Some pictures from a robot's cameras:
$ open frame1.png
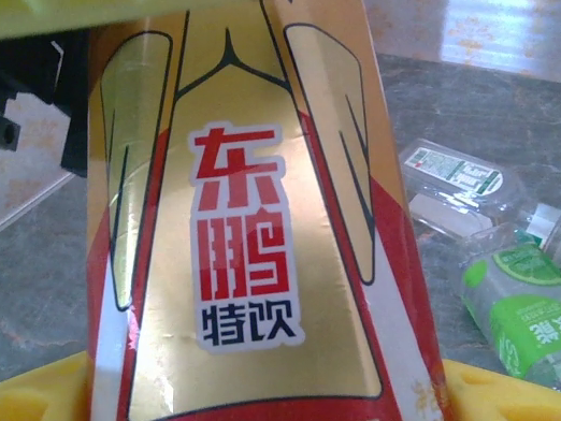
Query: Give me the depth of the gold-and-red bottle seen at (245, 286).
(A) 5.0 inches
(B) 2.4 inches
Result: B
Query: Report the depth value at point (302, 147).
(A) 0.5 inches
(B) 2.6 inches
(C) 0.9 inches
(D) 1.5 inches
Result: B
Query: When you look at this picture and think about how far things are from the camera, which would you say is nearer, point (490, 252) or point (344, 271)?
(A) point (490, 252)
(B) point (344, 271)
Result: B
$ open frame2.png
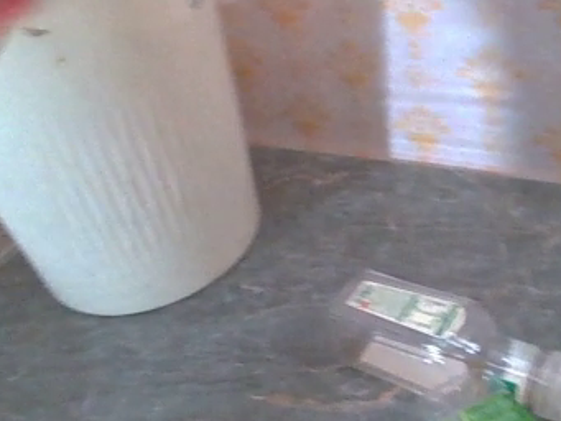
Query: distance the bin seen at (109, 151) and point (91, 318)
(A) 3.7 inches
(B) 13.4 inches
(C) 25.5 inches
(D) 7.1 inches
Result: D
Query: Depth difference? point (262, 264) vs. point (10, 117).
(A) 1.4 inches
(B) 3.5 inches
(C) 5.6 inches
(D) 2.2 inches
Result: C
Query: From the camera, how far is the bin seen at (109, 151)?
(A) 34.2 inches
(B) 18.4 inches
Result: B
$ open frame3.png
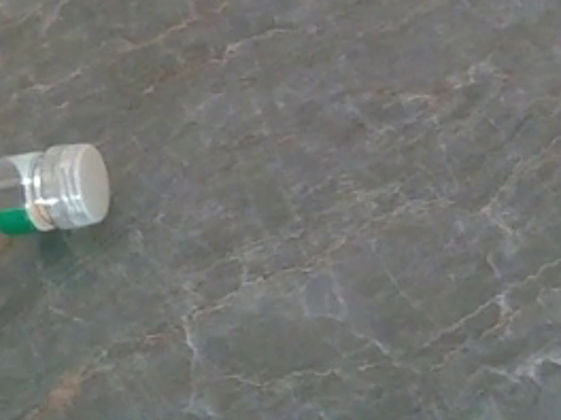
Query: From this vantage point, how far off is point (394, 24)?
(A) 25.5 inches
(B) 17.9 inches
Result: B
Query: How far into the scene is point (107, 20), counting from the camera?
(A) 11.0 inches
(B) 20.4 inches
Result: B
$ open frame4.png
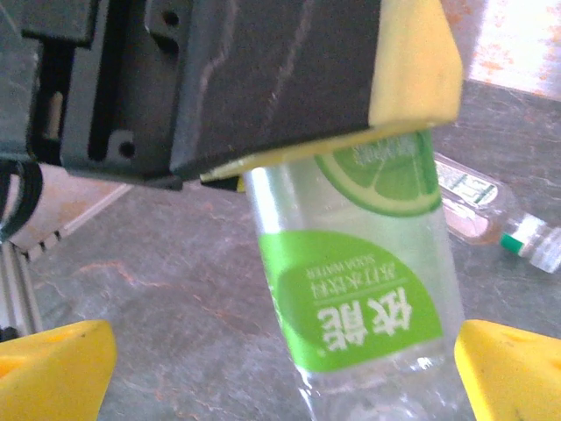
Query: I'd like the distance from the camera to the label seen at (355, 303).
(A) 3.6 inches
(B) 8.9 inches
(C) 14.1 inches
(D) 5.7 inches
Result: A
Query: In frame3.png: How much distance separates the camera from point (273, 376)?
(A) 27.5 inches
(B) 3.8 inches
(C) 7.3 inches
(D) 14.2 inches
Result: D
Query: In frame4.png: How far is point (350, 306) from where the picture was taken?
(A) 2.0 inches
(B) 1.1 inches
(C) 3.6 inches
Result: C
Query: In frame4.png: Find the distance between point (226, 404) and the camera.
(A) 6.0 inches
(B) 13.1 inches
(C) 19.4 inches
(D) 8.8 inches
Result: B
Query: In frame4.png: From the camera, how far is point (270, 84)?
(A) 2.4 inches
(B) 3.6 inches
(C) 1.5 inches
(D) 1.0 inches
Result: A
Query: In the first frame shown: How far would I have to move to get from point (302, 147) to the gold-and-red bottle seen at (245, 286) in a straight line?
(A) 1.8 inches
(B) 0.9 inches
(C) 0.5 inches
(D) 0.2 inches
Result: B
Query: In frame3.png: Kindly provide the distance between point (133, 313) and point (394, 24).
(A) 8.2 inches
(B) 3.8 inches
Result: A
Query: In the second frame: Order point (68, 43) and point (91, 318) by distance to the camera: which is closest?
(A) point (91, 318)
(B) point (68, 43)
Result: B
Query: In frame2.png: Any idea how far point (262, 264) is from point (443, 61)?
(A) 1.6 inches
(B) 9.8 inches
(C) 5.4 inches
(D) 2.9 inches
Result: B
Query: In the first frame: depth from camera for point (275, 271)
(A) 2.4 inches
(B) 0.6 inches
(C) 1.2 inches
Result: A
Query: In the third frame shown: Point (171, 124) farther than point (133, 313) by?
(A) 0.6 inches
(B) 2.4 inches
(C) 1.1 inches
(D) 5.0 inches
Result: B
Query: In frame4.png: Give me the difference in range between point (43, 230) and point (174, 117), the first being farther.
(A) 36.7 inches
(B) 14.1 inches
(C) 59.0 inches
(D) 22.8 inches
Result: D
